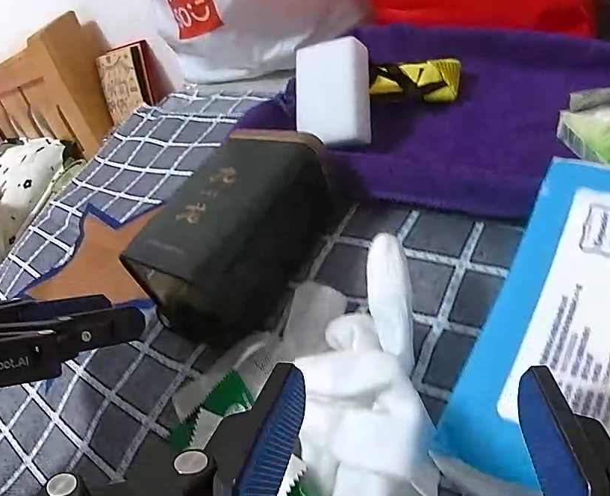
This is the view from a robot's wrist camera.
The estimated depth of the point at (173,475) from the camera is 0.076m.
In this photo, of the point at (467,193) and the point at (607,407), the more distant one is the point at (467,193).
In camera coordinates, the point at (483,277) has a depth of 0.236m.
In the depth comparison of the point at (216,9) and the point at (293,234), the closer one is the point at (293,234).
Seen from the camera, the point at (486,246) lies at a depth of 0.248m.
